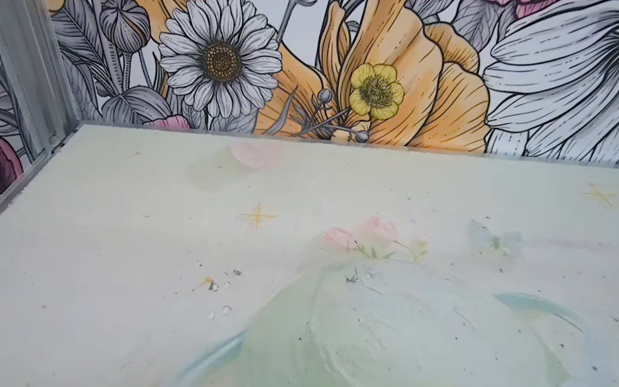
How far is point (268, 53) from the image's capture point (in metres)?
0.423

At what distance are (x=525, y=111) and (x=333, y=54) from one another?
0.217 m

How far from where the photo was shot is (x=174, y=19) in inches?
16.08

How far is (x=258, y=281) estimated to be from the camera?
273 millimetres

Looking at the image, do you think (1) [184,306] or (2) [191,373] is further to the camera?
(1) [184,306]

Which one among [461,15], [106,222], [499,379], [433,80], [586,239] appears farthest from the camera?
[433,80]

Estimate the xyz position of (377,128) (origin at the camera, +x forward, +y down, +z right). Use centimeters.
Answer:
(46.5, -6.7, 7.7)

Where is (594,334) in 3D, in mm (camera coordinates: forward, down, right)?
(263, 88, 187)

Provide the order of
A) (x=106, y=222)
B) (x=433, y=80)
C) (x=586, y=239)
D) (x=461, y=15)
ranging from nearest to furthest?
(x=106, y=222) < (x=586, y=239) < (x=461, y=15) < (x=433, y=80)

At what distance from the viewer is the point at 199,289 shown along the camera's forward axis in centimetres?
26.2

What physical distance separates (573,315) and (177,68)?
414mm

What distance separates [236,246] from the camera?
298 millimetres

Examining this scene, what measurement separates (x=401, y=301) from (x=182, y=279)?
153 mm

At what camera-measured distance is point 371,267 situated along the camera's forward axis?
0.968ft

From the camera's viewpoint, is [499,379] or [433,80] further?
[433,80]

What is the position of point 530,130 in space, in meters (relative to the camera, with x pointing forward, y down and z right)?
(0.462, -0.063, 0.244)

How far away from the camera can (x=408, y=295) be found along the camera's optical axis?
276mm

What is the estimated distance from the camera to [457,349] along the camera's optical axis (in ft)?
0.800

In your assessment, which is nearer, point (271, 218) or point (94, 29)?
point (271, 218)

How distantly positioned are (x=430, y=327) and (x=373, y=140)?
0.259 meters

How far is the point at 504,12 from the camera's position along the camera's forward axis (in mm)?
400

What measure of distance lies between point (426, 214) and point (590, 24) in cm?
23.9

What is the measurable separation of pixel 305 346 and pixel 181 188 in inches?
7.19
